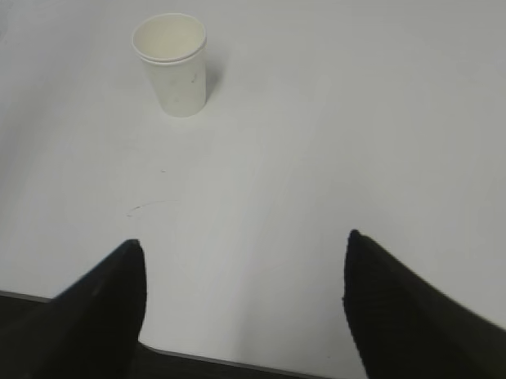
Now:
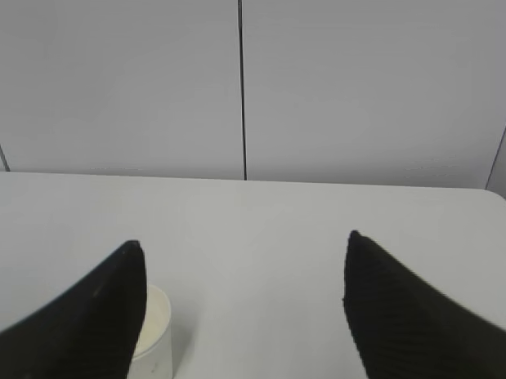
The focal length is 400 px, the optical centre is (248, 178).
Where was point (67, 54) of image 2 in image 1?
out of view
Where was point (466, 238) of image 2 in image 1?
[470, 15]
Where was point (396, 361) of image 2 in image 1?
on the gripper
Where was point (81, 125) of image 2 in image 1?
out of view
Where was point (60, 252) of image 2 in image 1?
[98, 11]
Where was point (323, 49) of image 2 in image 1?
out of view
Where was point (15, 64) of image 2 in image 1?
out of view
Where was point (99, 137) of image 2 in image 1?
out of view
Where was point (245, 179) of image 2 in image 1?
out of view
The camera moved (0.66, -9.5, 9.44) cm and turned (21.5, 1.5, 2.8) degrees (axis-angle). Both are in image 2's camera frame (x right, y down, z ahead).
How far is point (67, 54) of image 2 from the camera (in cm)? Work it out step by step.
In image 1: out of view, so can't triangulate
Depth by eye ≈ 57.3 cm
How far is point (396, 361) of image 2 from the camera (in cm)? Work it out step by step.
In image 1: it moves with the camera, so can't triangulate
Depth by eye ≈ 8.9 cm
